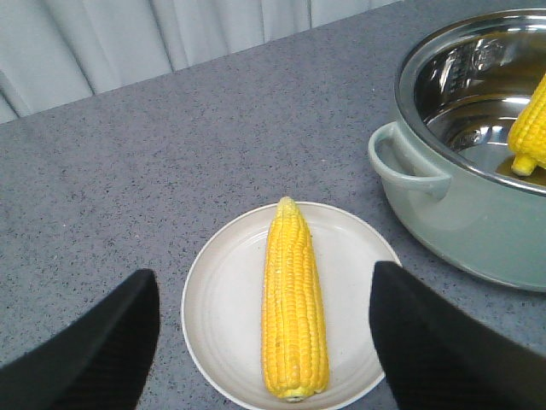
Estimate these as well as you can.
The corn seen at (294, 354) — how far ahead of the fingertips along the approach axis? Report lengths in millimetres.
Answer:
141 millimetres
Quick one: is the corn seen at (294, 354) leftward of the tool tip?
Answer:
no
